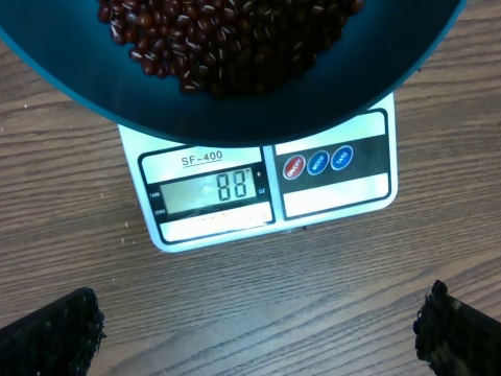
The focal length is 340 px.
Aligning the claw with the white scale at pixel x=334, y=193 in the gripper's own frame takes 4.1 cm right and 2.0 cm down.
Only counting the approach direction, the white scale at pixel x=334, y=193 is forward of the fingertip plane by 11.2 cm.
